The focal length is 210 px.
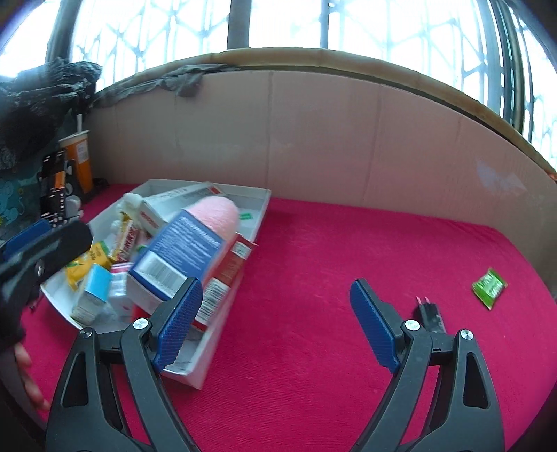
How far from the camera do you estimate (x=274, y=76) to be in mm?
305

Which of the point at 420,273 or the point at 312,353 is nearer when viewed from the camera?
the point at 312,353

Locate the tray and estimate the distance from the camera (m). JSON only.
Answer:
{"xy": [205, 358], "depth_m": 0.130}

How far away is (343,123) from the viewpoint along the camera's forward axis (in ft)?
1.091

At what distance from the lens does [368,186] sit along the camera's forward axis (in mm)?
382

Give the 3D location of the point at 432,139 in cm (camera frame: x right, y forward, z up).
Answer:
(30.2, 30.8, 17.2)

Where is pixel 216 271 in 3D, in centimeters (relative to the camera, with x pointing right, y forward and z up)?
(-4.4, 15.2, -3.2)

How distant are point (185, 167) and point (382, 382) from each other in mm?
480

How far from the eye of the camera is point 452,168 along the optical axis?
32.5 centimetres

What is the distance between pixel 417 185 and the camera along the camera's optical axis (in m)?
0.360

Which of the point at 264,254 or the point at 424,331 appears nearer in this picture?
the point at 424,331

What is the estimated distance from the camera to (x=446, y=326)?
0.540 feet

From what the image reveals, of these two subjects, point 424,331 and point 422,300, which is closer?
point 424,331

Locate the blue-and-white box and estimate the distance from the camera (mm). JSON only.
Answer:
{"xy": [181, 257], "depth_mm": 145}

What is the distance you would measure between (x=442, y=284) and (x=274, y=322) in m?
0.230

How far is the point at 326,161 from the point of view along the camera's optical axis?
373 mm

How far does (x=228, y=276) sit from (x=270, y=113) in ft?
1.000

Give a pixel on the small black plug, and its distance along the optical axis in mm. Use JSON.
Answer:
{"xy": [430, 313], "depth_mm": 163}

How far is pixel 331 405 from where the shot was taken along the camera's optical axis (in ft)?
0.386

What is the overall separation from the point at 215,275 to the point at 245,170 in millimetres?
294
